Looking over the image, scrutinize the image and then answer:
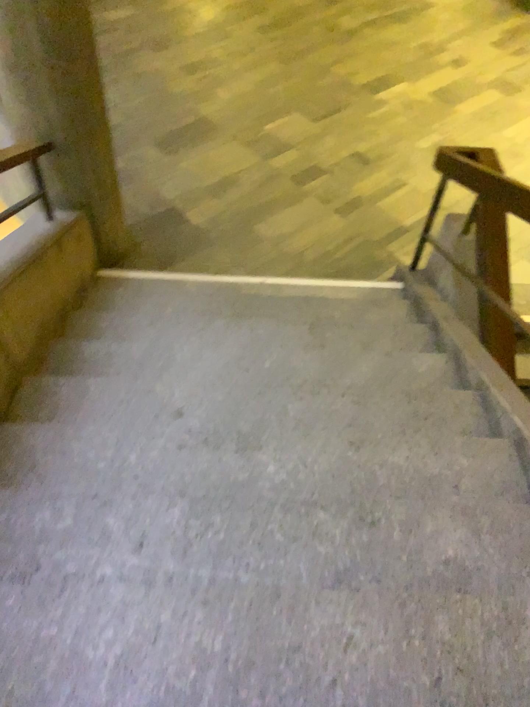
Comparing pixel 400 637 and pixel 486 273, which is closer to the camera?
pixel 400 637

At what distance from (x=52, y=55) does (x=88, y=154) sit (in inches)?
22.6

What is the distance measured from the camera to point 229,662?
136 centimetres

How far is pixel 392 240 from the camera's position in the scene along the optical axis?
4.26 m

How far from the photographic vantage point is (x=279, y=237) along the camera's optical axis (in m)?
4.24

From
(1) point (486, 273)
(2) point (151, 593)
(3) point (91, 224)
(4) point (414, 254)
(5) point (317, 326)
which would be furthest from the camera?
(4) point (414, 254)

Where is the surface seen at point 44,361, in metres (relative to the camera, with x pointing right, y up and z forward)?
(-1.01, -0.07, 2.69)

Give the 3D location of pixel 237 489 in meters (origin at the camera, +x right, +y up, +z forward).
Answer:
(-0.09, -0.48, 1.98)

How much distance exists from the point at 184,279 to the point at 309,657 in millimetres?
2704

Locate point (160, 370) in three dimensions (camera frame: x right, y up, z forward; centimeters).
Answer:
(-48, -11, 269)

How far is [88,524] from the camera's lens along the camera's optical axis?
5.76ft

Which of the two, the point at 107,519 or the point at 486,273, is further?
the point at 486,273

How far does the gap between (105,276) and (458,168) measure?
2179 millimetres

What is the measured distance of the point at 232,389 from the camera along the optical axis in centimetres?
254

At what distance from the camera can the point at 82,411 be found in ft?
7.66

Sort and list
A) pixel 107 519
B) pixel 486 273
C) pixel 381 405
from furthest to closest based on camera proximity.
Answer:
pixel 486 273 → pixel 381 405 → pixel 107 519

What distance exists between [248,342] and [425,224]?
4.80 ft

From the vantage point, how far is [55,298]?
117 inches

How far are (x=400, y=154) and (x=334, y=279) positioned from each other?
5.54 ft

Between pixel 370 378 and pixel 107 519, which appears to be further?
pixel 370 378

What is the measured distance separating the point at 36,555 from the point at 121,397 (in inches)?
35.4

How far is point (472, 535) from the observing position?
69.8 inches

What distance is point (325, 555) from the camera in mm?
1696
